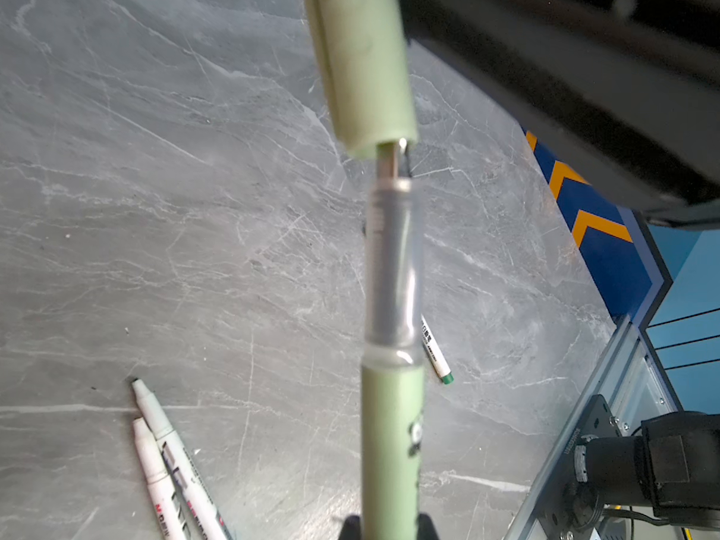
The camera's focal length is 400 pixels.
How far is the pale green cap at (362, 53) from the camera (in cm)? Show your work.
Actual span ≈ 1.5 cm
Endpoints: (317, 62), (404, 46)
Apparent span = √((404 - 317)² + (62 - 46)²) = 88 px
Depth = focal length · actual span / apparent span = 400 · 1.5 / 88 = 6.8 cm
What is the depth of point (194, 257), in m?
0.24
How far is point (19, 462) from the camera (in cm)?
17.1
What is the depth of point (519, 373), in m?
0.42
